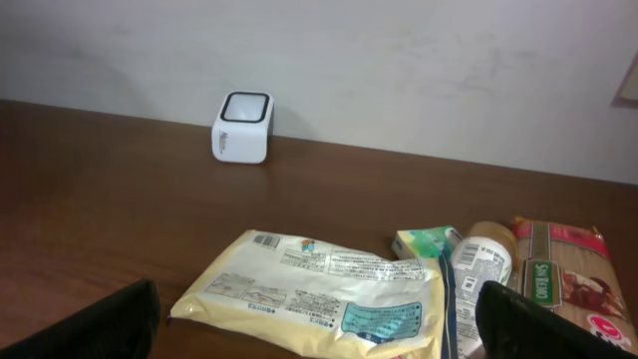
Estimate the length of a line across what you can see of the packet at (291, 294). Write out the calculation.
True span ≈ 21.0 cm
Edges: (195, 281), (453, 317)
Span in pixels = sqrt((453 - 195)^2 + (317 - 281)^2) = 260 px
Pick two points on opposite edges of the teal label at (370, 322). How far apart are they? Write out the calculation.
True span ≈ 5.6 cm
Edges: (342, 323), (420, 322)
Span in pixels = sqrt((420 - 342)^2 + (323 - 322)^2) = 78 px
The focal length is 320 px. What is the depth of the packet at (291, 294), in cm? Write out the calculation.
Distance from the camera = focal length * true span / span in pixels = 320 * 21.0 / 260 = 25.8 cm
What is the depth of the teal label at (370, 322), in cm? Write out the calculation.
Distance from the camera = focal length * true span / span in pixels = 320 * 5.6 / 78 = 23.0 cm
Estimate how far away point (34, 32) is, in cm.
67.0
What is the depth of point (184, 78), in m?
0.648
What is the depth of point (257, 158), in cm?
53.9
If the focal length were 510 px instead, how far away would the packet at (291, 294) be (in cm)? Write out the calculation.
Distance from the camera = focal length * true span / span in pixels = 510 * 21.0 / 260 = 41.2 cm
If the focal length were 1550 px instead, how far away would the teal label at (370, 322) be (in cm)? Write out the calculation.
Distance from the camera = focal length * true span / span in pixels = 1550 * 5.6 / 78 = 111.3 cm
